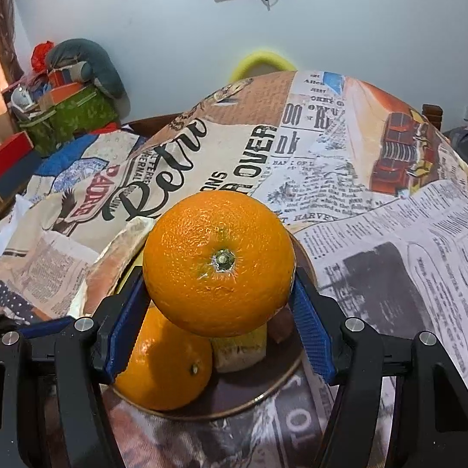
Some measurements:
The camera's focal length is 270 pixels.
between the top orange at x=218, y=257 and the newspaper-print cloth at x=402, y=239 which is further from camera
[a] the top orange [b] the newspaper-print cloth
b
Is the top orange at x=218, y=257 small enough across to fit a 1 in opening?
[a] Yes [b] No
b
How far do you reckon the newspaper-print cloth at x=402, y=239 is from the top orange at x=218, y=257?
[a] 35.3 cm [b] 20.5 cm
b
